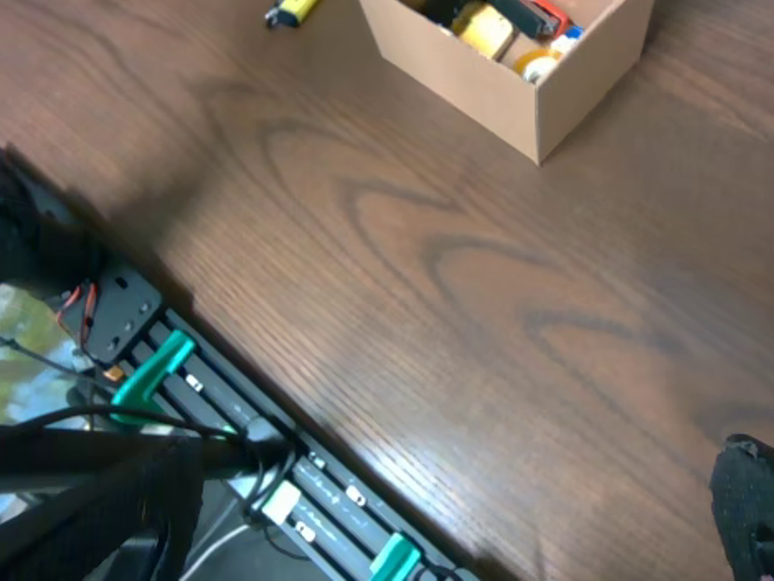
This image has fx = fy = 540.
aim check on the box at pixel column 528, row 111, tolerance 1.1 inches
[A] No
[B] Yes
A
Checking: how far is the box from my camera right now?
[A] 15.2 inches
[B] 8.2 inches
A
